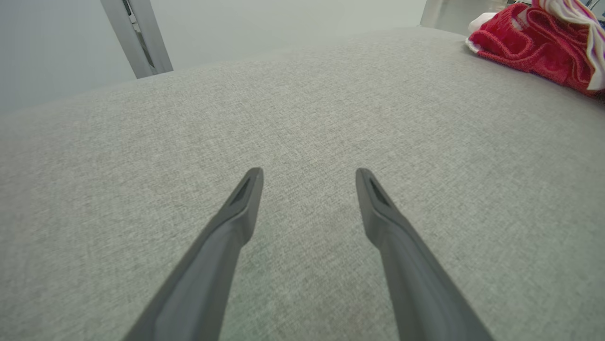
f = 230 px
Estimate the true distance between the spot at pixel (527, 252) and the spot at pixel (201, 223).
[A] 0.169 m
[B] 0.113 m
Answer: A
How far back from the lens is the spot at pixel (271, 156)?
[A] 0.040 m
[B] 0.078 m
[C] 0.021 m
[D] 0.152 m
Answer: D
does the spot at pixel (108, 27) sit further than 0.82 m away from the lens
[A] No
[B] Yes
Answer: A
